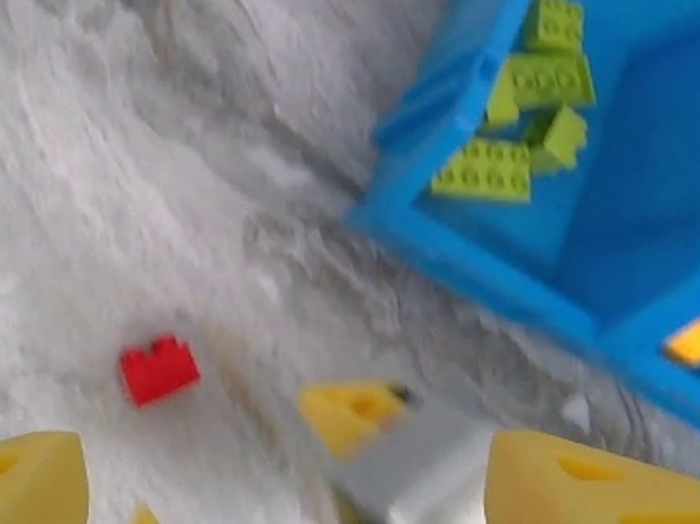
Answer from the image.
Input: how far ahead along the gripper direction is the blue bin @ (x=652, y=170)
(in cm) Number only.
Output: 31.3
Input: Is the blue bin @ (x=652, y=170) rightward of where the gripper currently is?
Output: Yes.
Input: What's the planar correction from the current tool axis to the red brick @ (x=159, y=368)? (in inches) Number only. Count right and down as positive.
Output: -2.2, 5.8
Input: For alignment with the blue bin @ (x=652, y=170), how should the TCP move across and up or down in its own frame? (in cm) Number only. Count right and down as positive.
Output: 20.3, 9.8
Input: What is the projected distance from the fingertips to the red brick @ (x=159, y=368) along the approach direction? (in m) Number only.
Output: 0.202
